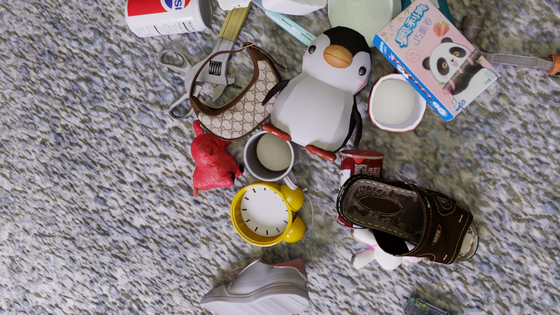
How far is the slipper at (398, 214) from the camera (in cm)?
61.5
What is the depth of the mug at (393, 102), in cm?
61.5
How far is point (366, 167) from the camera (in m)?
0.627
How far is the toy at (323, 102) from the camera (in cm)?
61.7
